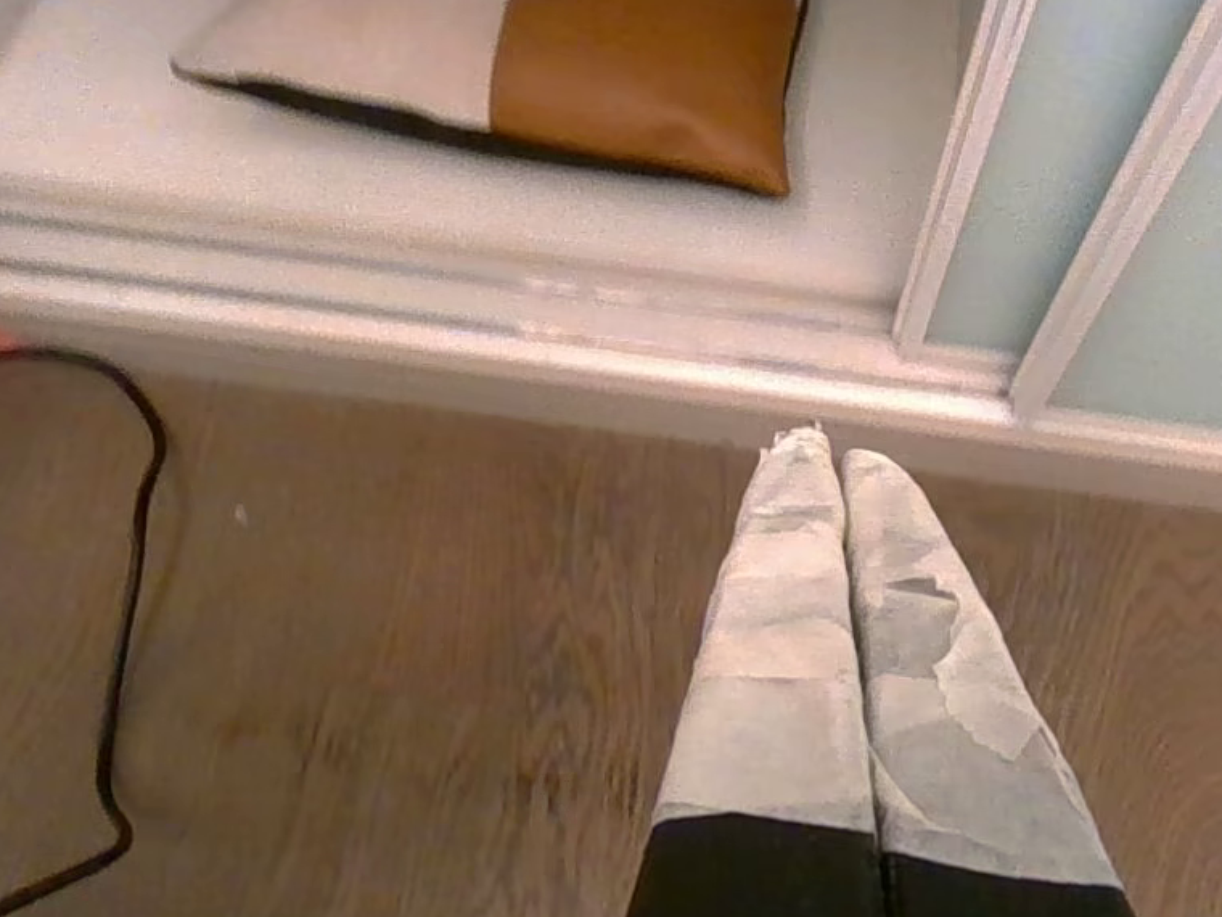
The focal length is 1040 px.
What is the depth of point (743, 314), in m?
0.763
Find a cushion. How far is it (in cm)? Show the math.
Position in the image: (584, 55)
Endpoints: (226, 10), (789, 71)
Size in the image = sqrt((789 - 226)^2 + (71 - 10)^2) = 566 px
Real size ≈ 39.5 cm
Depth = focal length * real size / size in the image = 1040 * 39.5 / 566 = 72.6 cm
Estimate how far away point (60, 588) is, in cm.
73.6
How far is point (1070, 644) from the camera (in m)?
0.757
